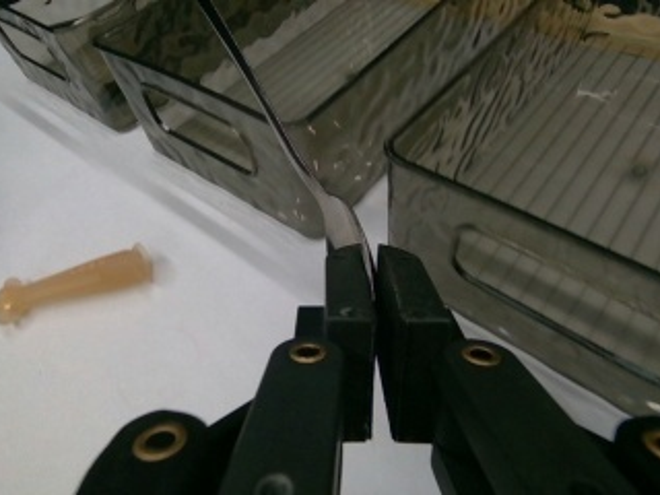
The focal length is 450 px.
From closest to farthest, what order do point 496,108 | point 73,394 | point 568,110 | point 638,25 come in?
point 73,394 → point 496,108 → point 568,110 → point 638,25

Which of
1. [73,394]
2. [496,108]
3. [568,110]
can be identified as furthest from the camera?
[568,110]

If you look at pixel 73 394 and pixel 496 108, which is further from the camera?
pixel 496 108

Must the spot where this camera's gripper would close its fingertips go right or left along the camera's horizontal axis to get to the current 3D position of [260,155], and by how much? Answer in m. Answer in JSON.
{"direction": "left", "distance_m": 0.039}

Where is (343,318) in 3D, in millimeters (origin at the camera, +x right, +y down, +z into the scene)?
(2, 12, 75)

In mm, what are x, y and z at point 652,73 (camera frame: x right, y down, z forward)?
(205, -111, 286)

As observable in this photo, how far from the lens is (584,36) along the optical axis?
0.315m

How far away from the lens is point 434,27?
8.83 inches

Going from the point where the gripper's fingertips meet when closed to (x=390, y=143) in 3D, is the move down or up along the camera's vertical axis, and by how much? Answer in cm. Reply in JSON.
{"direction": "up", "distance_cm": 4.4}

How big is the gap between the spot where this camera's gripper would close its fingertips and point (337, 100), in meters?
0.100

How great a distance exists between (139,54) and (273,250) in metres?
0.148

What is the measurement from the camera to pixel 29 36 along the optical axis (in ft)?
0.943

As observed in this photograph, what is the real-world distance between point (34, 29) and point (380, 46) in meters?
0.233

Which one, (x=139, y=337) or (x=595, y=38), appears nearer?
(x=139, y=337)

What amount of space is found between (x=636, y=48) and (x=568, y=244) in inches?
10.25

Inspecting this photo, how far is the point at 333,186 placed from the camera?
220 mm

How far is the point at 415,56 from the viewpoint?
223mm

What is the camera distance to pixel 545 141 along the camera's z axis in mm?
261

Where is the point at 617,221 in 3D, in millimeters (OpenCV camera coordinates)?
(142, -13, 222)

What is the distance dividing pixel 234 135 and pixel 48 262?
5.33 inches

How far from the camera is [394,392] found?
0.077 m

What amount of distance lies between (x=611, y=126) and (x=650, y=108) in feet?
0.097

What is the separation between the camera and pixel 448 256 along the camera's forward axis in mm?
176

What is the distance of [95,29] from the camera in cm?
26.7

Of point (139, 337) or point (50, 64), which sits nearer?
point (139, 337)

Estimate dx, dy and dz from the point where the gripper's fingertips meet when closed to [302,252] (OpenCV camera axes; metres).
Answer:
(-0.022, -0.004, 0.123)

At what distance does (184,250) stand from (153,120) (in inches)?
3.17
